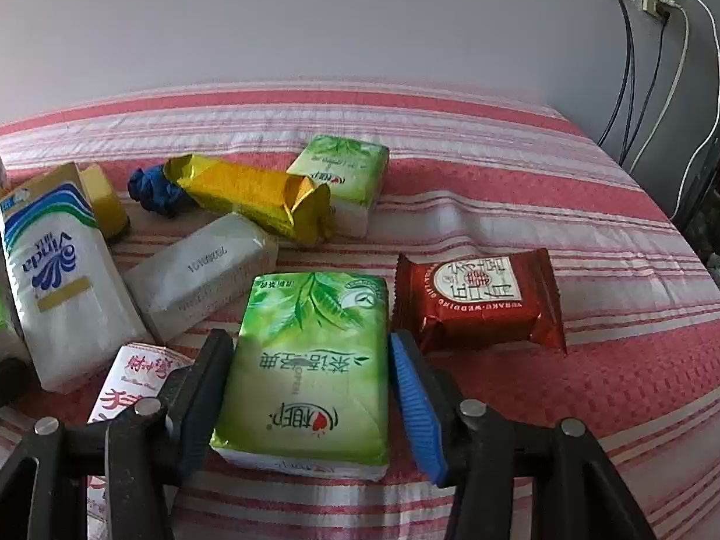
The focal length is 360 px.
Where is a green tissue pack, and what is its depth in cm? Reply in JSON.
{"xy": [304, 404], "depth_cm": 9.5}
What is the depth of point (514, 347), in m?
0.136
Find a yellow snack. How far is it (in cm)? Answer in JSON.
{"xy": [292, 207], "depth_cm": 14.6}
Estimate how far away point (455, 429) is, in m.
0.068
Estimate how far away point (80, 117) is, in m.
0.371
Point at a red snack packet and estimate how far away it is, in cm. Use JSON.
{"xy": [476, 302], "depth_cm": 12.6}
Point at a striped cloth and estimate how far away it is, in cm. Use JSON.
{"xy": [616, 246], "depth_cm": 18.8}
